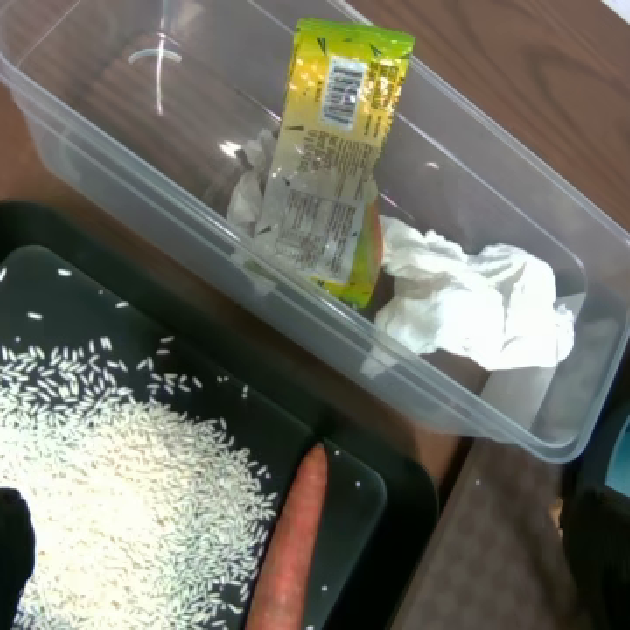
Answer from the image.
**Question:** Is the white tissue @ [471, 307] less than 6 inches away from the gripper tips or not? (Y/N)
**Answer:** N

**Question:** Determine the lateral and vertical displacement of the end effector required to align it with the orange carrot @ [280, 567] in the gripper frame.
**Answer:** Slide 0.3 inches to the left and 6.6 inches down.

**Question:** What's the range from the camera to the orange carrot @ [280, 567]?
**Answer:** 11.2 inches, roughly.

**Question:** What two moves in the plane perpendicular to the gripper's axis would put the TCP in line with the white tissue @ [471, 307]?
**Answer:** The in-plane displacement from the gripper axis to the white tissue @ [471, 307] amounts to 3.8 inches to the right and 2.3 inches down.

